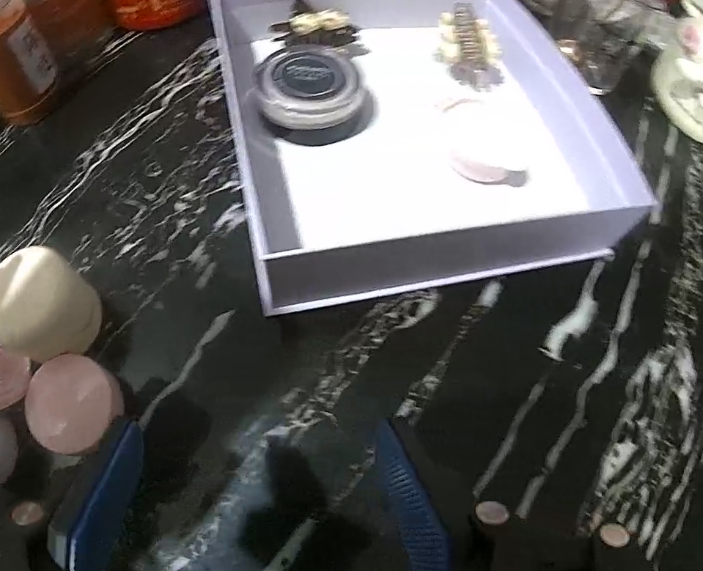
Could you estimate how far the point at (30, 443) is from the camera?
A: 13.1 inches
B: 23.6 inches
C: 7.3 inches
-> C
how far away is the pink lid pot seen at (73, 403) from the camera in this shot
A: 11.0 inches
B: 7.0 inches
C: 17.3 inches
-> B
Report the depth value at the point at (134, 415).
A: 7.9 inches
B: 5.6 inches
C: 4.0 inches
-> A
